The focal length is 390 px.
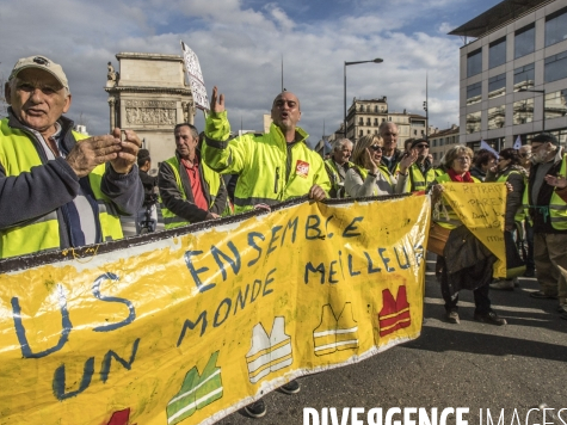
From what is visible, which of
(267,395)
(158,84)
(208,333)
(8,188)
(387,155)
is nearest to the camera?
(8,188)

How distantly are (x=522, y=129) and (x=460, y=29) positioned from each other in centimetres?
1766

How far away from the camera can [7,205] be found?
140cm

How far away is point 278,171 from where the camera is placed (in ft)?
10.7

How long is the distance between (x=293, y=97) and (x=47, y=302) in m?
2.63

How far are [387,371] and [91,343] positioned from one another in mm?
2524

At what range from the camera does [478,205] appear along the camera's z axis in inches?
157

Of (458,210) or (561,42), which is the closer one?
(458,210)

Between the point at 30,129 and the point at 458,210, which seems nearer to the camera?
the point at 30,129

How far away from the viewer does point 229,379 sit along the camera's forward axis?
6.58 feet

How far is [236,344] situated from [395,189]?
253 centimetres

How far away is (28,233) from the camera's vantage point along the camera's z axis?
154 centimetres

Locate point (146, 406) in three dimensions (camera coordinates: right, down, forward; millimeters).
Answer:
(-555, 782, 1546)

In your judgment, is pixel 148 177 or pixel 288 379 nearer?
pixel 288 379

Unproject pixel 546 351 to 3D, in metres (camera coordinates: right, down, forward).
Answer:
(2.34, 1.24, 3.69)

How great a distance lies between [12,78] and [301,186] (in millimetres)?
2154

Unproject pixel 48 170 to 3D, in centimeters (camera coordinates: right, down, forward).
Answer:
(-91, -16, 143)

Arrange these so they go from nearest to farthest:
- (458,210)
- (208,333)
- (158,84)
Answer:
1. (208,333)
2. (458,210)
3. (158,84)

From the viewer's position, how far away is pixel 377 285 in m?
2.88

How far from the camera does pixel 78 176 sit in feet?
4.86

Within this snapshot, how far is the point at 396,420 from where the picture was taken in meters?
2.61

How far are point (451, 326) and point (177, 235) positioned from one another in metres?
3.53

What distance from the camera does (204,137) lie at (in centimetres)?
285
